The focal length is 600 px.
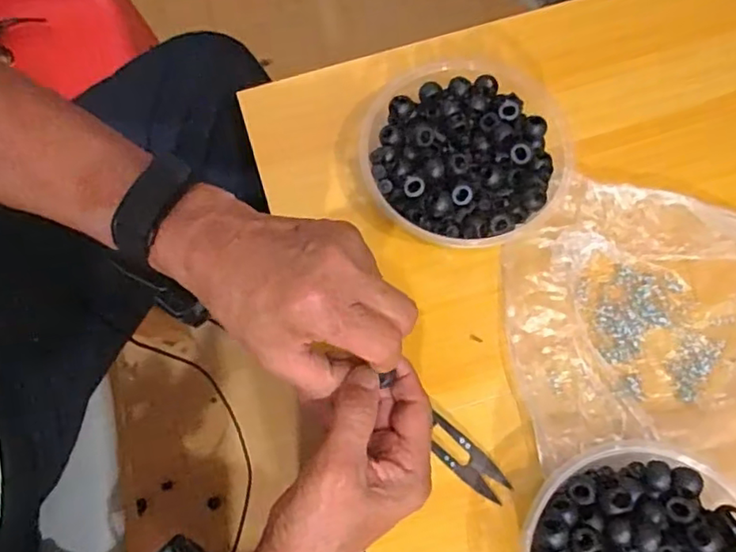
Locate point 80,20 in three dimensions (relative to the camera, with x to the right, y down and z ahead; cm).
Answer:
(-37.3, -33.1, 76.0)

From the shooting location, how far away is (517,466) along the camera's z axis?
399 millimetres

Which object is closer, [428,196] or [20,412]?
[428,196]

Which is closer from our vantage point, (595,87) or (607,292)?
(607,292)

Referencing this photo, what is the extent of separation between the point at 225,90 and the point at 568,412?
382mm

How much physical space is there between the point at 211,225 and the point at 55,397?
313 millimetres

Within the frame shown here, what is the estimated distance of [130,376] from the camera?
0.921 m

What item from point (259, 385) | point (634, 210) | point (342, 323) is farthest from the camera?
point (259, 385)

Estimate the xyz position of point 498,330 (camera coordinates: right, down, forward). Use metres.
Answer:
(0.092, 0.039, 0.424)

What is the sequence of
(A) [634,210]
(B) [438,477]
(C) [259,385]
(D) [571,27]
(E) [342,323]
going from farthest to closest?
(C) [259,385] > (D) [571,27] > (A) [634,210] > (B) [438,477] > (E) [342,323]

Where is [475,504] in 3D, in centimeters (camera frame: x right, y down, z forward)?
(6.9, 14.8, 39.1)

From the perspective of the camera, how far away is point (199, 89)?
0.519 m

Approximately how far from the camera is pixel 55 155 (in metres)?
0.328

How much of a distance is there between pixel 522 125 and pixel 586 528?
0.862 feet

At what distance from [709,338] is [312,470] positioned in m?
0.292

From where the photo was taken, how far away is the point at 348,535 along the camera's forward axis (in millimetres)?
312

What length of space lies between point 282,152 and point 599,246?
0.827 feet

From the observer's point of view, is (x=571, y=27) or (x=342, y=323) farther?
(x=571, y=27)

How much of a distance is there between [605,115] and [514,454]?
276 mm

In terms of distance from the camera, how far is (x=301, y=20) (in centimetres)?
123.0

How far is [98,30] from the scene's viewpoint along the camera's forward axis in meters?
0.776

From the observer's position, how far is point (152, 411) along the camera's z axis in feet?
2.935

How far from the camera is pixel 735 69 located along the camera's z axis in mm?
491
